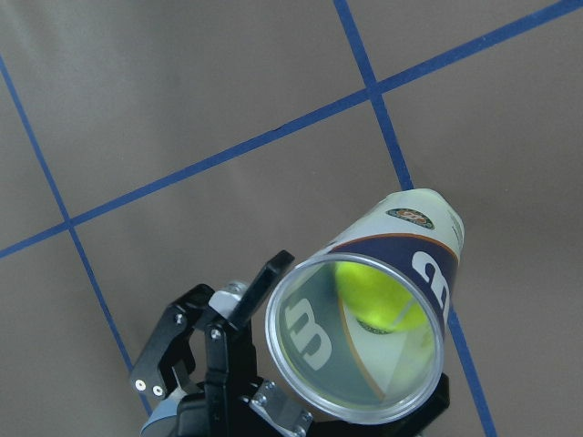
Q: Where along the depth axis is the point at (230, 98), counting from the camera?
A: 40.0 cm
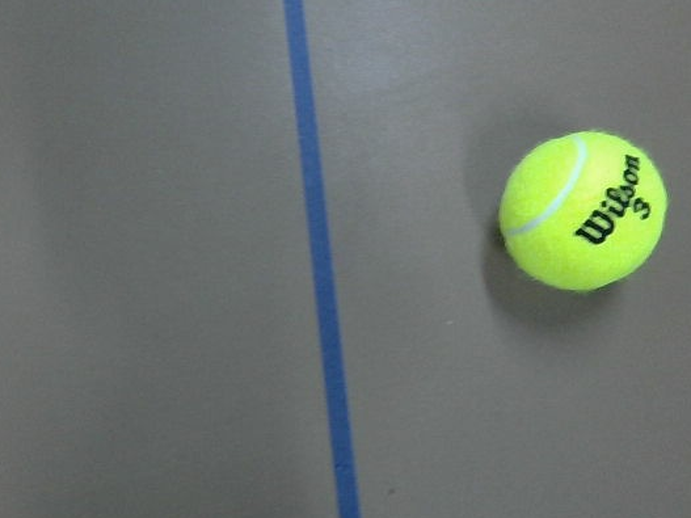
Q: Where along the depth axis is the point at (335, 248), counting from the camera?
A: 29.2 cm
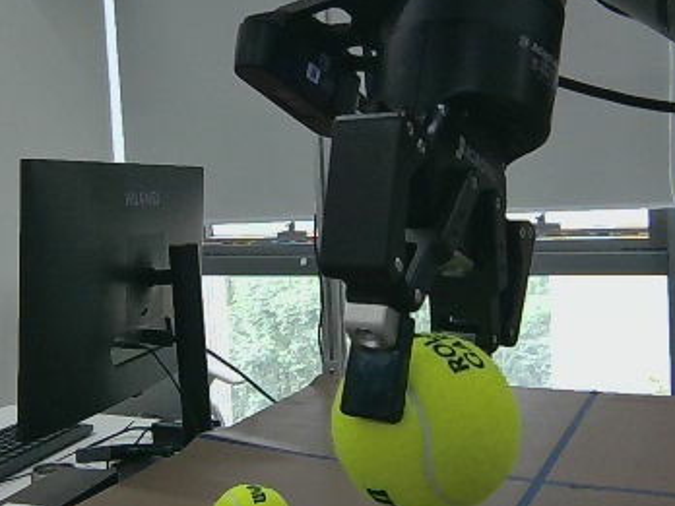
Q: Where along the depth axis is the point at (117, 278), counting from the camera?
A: 114.5 cm
